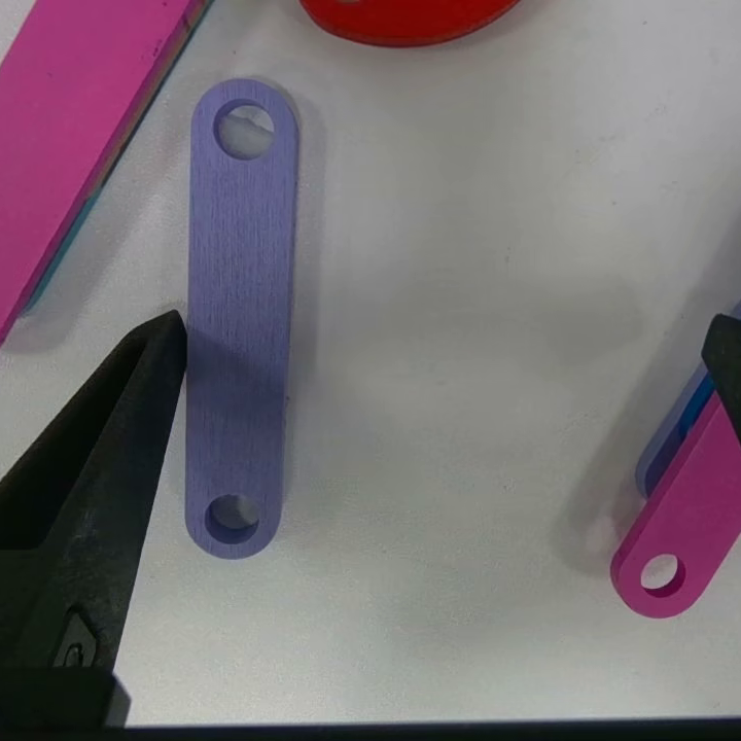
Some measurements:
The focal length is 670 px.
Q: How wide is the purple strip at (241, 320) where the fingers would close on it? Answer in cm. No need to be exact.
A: Roughly 2 centimetres
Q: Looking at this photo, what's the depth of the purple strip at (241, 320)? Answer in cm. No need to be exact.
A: Roughly 12 centimetres
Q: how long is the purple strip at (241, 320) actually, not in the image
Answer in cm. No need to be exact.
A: Roughly 9 centimetres
